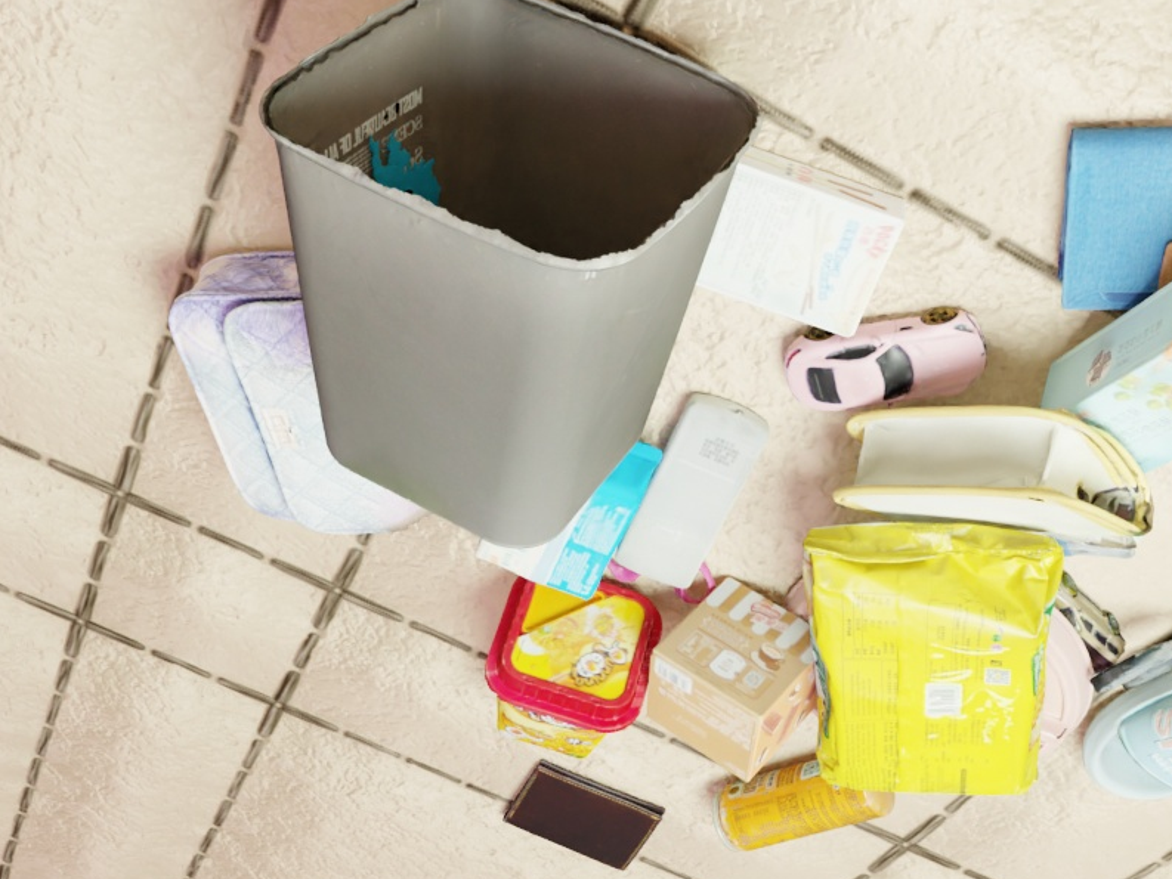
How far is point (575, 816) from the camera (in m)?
1.198
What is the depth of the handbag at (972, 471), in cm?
83.0
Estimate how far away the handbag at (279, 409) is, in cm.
88.4
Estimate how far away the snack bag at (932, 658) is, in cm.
87.9
